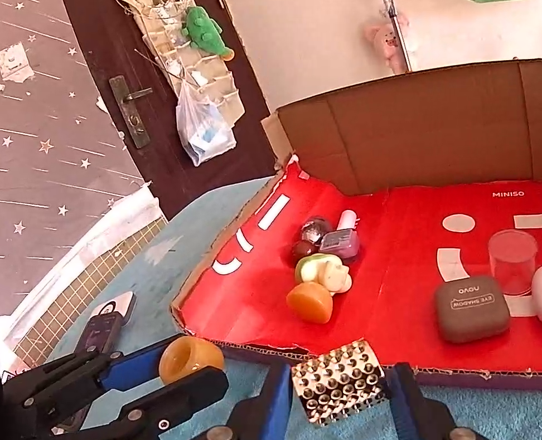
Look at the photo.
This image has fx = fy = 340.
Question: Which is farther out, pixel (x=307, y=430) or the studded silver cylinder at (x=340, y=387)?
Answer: Pixel (x=307, y=430).

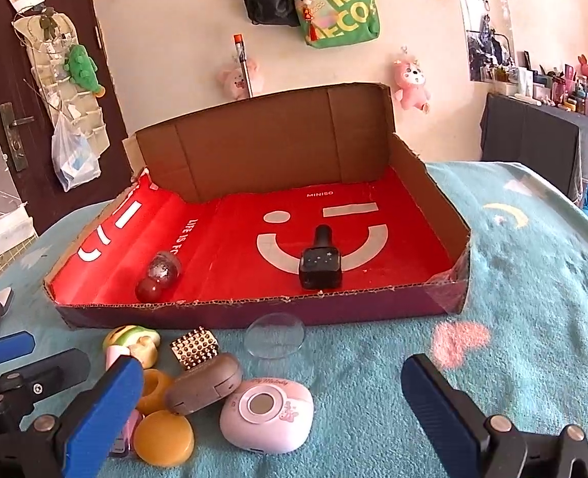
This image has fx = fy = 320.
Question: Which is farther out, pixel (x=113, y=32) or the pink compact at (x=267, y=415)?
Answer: Pixel (x=113, y=32).

